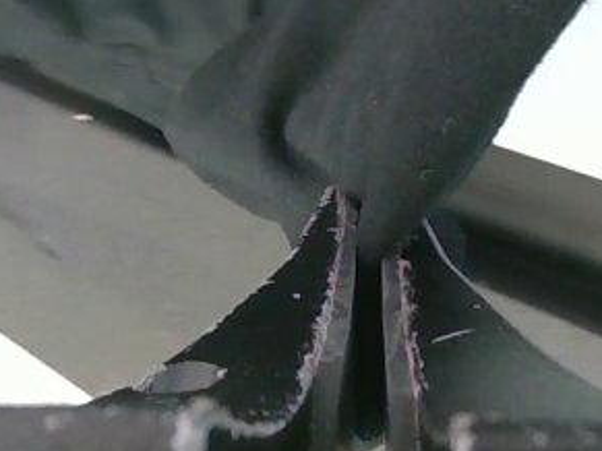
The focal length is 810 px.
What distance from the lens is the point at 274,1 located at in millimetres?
247

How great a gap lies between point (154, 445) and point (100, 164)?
27.7cm

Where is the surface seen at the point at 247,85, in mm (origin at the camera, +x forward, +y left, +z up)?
(247, 16, 44)

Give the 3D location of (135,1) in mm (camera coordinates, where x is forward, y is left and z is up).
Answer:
(286, 58, 80)

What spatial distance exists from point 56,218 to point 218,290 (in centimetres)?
9.3

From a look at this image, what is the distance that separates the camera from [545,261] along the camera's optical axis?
7.70 inches

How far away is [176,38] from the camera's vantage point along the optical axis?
0.901 ft

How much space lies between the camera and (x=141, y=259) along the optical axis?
11.86 inches

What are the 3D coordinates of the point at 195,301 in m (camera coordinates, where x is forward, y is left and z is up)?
(0.287, 0.037, -0.026)

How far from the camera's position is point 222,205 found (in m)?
0.265

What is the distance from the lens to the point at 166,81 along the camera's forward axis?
27.8 cm

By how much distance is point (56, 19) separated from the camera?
306 mm

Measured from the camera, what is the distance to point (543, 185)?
0.192 metres

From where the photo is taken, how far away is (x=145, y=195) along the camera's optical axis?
0.290 meters
